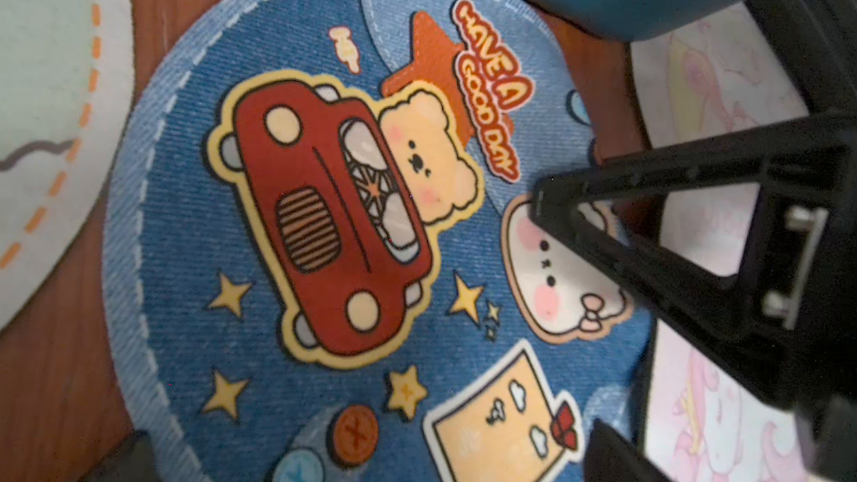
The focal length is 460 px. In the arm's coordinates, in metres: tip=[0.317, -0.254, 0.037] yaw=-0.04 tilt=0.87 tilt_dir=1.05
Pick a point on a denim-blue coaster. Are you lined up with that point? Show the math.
Denim-blue coaster: at (376, 359)
Where the gripper would land if it went straight down: (330, 421)
Offset right in the picture ≈ 0.012 m
Offset up in the picture ≈ 0.014 m
Picture right, in the arm's axes = (cos(yaw), sin(yaw)) = (cos(-0.04), sin(-0.04)) = (0.999, -0.040)
Picture up, in the arm's axes = (-sin(yaw), cos(yaw)) = (0.040, 0.999)
Move = offset right × picture right + offset up × picture up = 0.012 × (0.999, -0.040) + 0.014 × (0.040, 0.999) = (0.013, 0.014) m
Goal = tip + move = (0.317, -0.254) + (0.013, 0.014) = (0.330, -0.240) m
Length of the move = √(0.013² + 0.014²) = 0.019 m
Lined up (within 0.02 m)? 0.019 < 0.02, so yes
